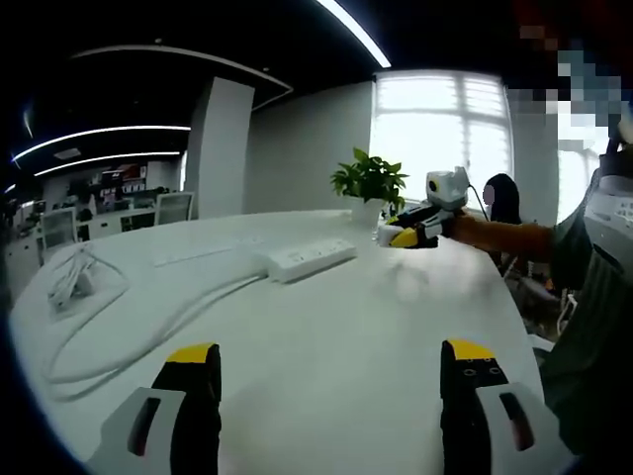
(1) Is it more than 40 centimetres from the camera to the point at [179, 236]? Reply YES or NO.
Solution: YES
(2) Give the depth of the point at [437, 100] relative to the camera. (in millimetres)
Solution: Approximately 1700 millimetres
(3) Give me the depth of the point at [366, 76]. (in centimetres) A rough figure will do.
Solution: Approximately 203 centimetres
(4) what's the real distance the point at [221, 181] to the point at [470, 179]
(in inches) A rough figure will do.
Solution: Approximately 125 inches
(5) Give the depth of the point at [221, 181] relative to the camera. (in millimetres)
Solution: Approximately 2650 millimetres
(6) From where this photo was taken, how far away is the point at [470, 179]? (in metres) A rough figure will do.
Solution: Approximately 1.74 metres
